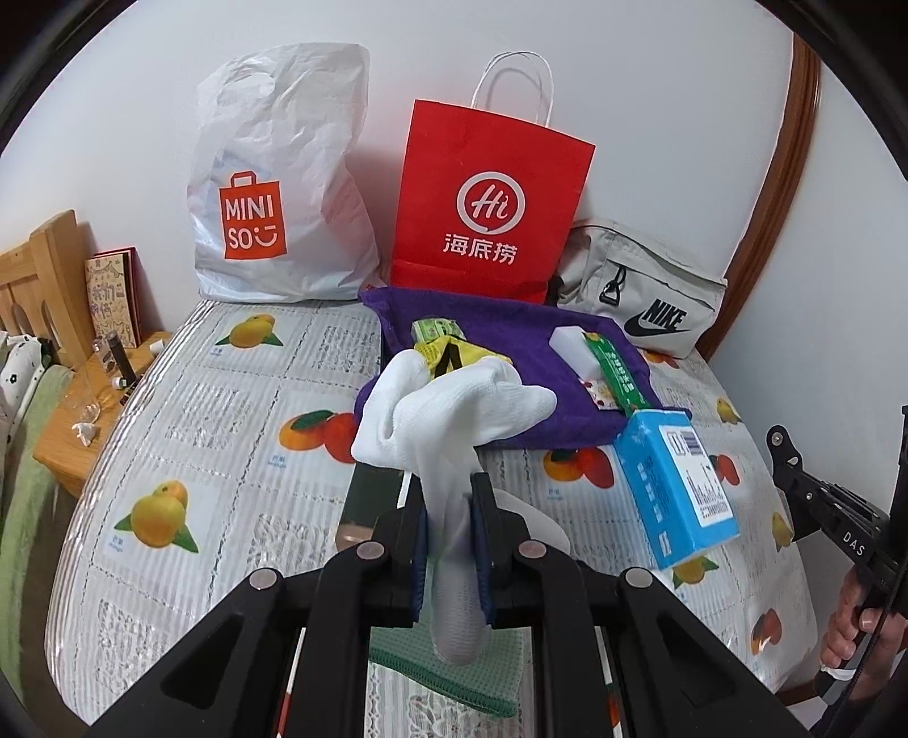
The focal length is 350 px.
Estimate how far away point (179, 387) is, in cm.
28.7
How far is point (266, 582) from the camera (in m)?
0.063
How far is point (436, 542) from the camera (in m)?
0.100
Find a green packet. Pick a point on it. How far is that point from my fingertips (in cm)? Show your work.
Where the fingertips would meet: pixel (447, 485), depth ≈ 13.1 cm
Green packet: pixel (427, 329), depth ≈ 37.7 cm
Ahead = object depth - fingertip depth = 37.7 - 13.1 = 24.6 cm
Right of the fingertips ≈ -2.3 cm
Down from the fingertips ≈ -10.6 cm
Distance = √(ahead² + right² + down²) = √(24.6² + (-2.3)² + (-10.6)²) = 26.9 cm
